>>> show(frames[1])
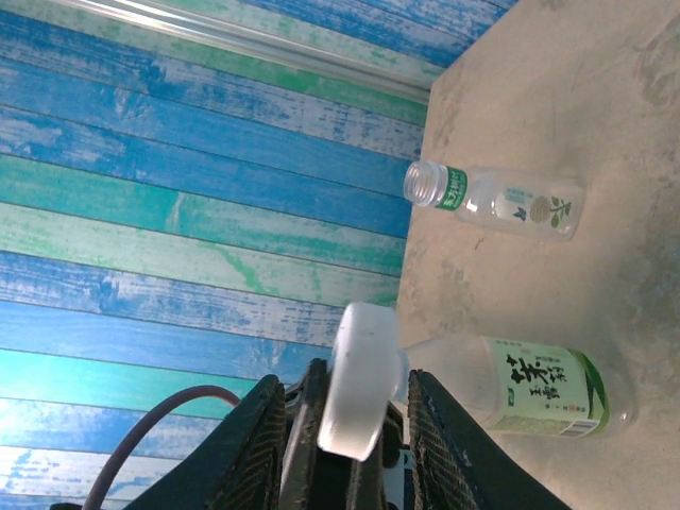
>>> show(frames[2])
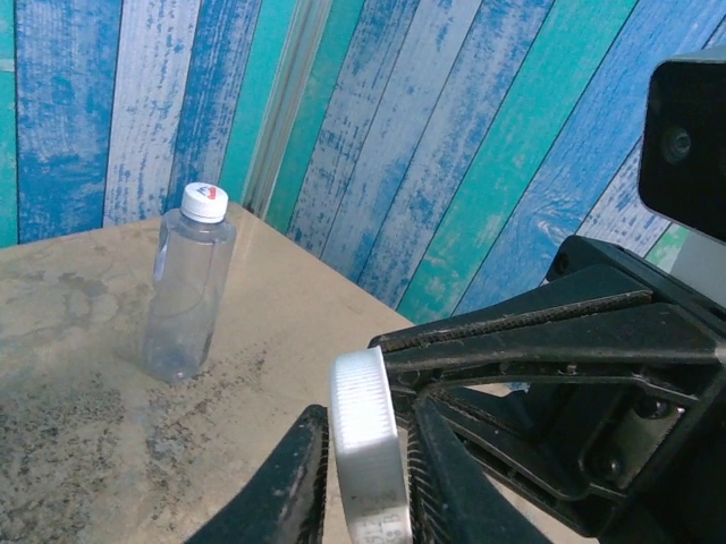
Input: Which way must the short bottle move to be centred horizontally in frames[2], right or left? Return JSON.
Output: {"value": "right"}
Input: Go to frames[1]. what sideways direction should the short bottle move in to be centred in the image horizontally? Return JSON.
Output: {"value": "left"}
